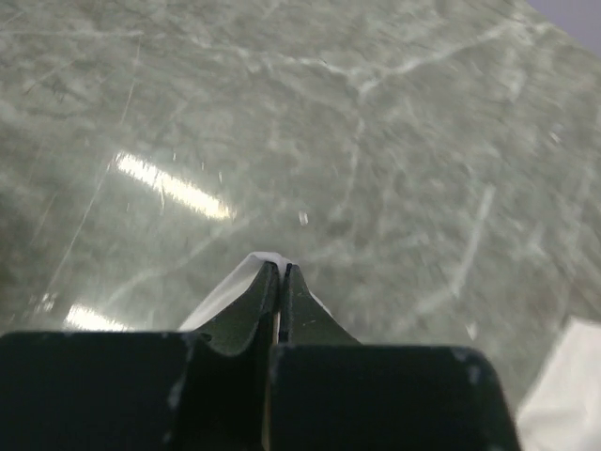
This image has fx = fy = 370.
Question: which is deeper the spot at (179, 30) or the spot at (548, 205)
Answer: The spot at (548, 205)

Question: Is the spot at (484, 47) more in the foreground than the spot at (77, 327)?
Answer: No

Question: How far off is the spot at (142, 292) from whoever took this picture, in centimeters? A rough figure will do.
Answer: Around 26 centimetres

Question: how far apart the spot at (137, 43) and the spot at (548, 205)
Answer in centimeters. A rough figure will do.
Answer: Around 37 centimetres

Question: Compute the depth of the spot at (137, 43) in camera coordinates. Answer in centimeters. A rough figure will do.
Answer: Around 26 centimetres

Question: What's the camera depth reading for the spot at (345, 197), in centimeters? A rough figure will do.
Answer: Around 29 centimetres

